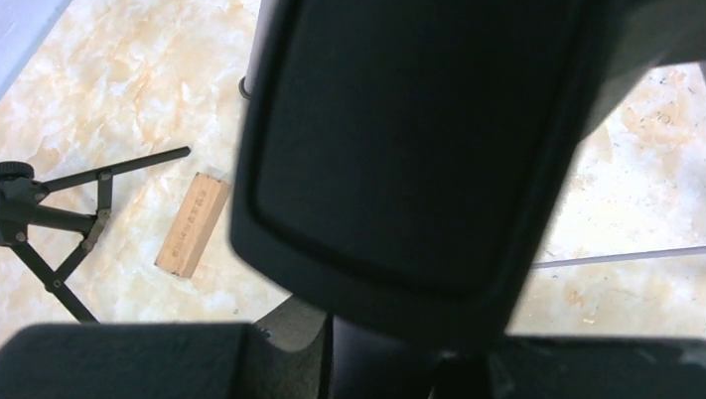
I need to know: is the surface at (x=45, y=106) over 70 cm from the camera? (Y/N)
N.

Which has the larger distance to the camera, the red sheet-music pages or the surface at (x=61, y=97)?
Red sheet-music pages not visible.

Can you see the stand? (Y/N)
Y.

